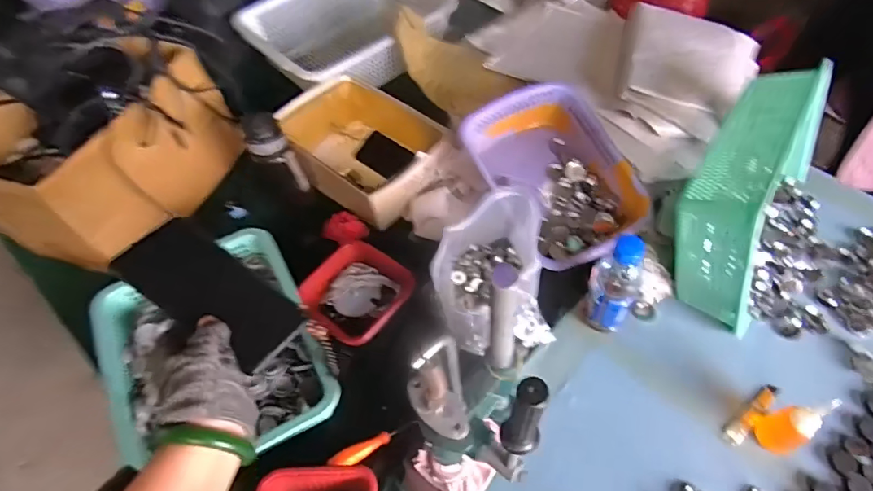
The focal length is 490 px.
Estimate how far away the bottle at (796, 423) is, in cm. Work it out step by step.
Edge pixels: (754, 422), (840, 405)
Real size: about 12.1 cm
Size in the image = sqrt((840 - 754)^2 + (422 - 405)^2) = 88 px
Distance = focal length * real size / size in the image = 490 * 12.1 / 88 = 67.4 cm
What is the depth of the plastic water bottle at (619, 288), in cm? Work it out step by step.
Edge pixels: (624, 234), (606, 331)
Real size: about 15.1 cm
Size in the image = sqrt((624 - 606)^2 + (331 - 234)^2) = 99 px
Distance = focal length * real size / size in the image = 490 * 15.1 / 99 = 74.7 cm
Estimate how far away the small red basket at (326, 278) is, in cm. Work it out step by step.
Edge pixels: (396, 261), (330, 334)
Real size: about 16.4 cm
Size in the image = sqrt((396 - 330)^2 + (334 - 261)^2) = 98 px
Distance = focal length * real size / size in the image = 490 * 16.4 / 98 = 82.0 cm
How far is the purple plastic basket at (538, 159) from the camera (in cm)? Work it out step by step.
Edge pixels: (506, 94), (609, 252)
Real size: about 35.0 cm
Size in the image = sqrt((609 - 506)^2 + (252 - 94)^2) = 189 px
Distance = focal length * real size / size in the image = 490 * 35.0 / 189 = 90.7 cm
